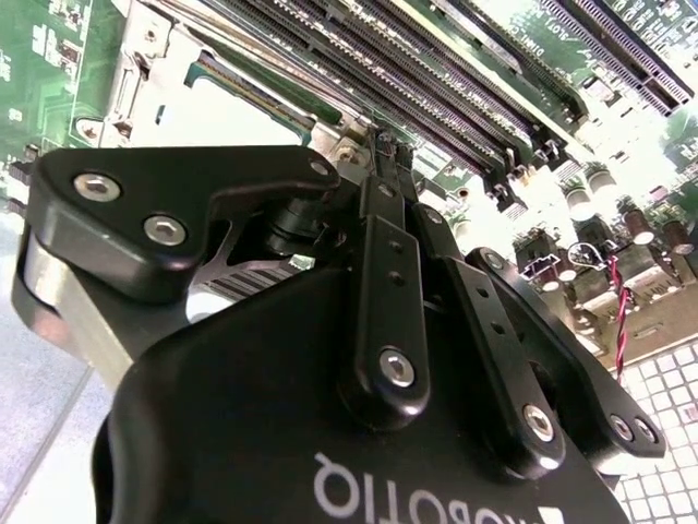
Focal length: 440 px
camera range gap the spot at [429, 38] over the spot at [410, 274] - 2.7 cm
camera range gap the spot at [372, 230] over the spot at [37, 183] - 3.0 cm
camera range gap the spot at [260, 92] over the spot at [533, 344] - 2.5 cm
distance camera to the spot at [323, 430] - 6.3 cm
